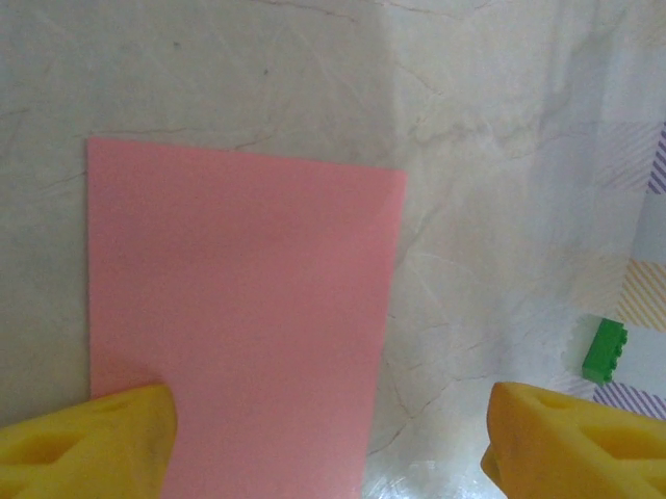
Q: I'm curious how long the small green brick is. Measure in inches.
A: 2.7 inches
Q: Which is more close to camera, the small green brick or the pink paper?
A: the pink paper
Q: distance between the small green brick seen at (604, 350) and the pink paper seen at (239, 312) (inches)?
A: 18.1 inches
